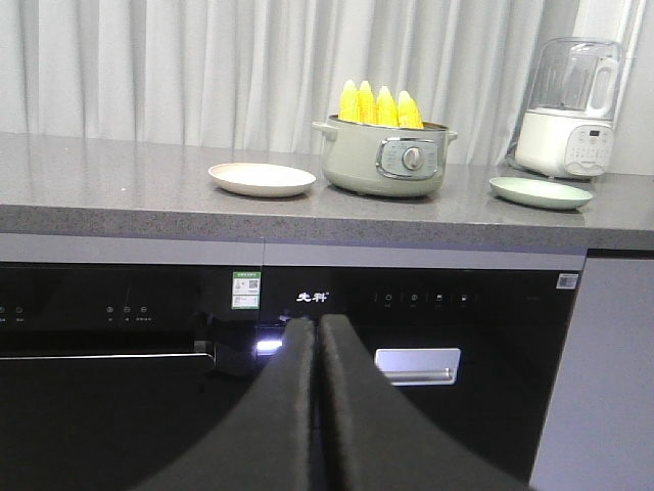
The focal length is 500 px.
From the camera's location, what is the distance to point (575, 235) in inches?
35.03

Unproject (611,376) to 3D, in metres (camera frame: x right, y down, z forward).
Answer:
(0.591, 0.303, 1.019)

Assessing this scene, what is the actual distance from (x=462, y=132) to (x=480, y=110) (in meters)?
0.077

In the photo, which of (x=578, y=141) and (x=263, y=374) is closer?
(x=263, y=374)

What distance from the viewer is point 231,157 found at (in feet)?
4.061

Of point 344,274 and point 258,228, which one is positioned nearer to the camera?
point 258,228

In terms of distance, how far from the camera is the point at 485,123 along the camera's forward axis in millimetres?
1469

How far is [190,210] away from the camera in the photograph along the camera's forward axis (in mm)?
770

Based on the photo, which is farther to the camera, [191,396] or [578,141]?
[578,141]

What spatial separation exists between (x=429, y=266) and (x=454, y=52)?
2.541ft

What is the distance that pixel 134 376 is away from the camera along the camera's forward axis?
0.821 m

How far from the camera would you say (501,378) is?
97.6 centimetres

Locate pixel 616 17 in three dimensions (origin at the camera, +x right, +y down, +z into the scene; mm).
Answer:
(864, -594, 1459)

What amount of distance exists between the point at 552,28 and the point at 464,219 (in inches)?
35.66

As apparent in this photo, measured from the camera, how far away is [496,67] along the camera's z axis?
1.419m

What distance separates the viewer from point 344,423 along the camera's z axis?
2.97 inches

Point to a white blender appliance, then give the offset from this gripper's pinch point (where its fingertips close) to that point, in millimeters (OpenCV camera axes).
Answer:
(572, 114), offset (669, -318, 1205)

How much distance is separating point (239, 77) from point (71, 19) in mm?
412
